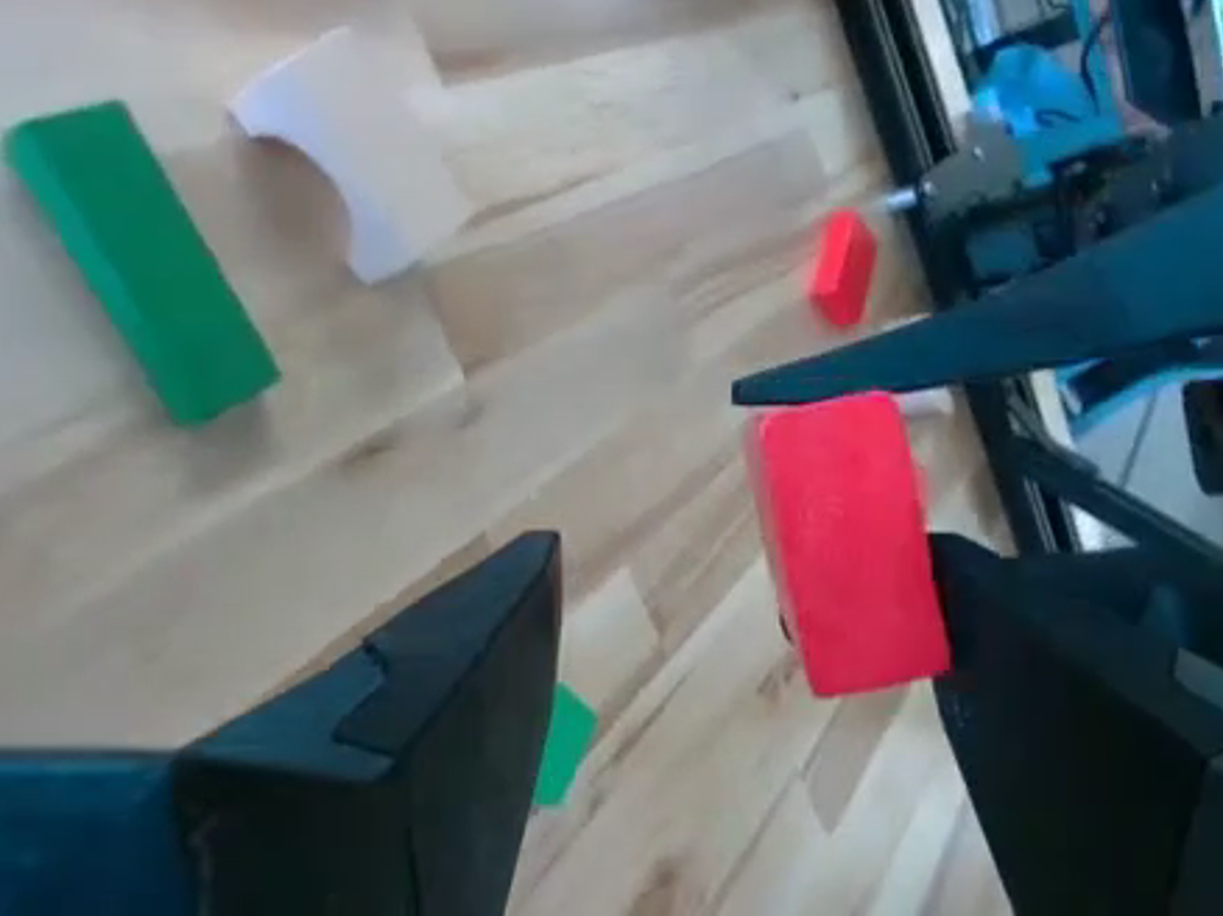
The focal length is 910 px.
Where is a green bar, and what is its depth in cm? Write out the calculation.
Location: (79, 152)
Opposite edges: (93, 288), (194, 224)
Size in the image = sqrt((194 - 93)**2 + (288 - 224)**2) = 120 px
Real size ~ 2.7 cm
Distance from the camera = focal length * real size / size in the image = 910 * 2.7 / 120 = 20.5 cm
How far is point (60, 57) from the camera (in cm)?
21.7
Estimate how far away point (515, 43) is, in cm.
33.7
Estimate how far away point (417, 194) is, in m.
0.256
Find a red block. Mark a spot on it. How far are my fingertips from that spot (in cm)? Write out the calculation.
Where the fingertips would meet: at (754, 580), depth ~ 11.0 cm
Red block: at (836, 473), depth ~ 10.6 cm
Forward = object depth - fingertip depth = 10.6 - 11.0 = -0.4 cm
Right of the fingertips ~ 0.9 cm
Down from the fingertips ~ -1.3 cm
Straight-line distance = sqrt(forward**2 + right**2 + down**2) = sqrt((-0.4)**2 + 0.9**2 + (-1.3)**2) = 1.6 cm
